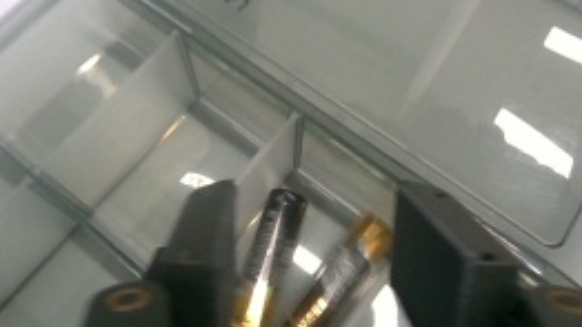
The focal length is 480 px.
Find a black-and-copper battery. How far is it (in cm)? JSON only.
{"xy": [285, 205], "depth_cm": 16.2}
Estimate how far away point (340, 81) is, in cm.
18.8
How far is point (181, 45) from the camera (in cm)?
15.9
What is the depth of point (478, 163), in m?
0.17
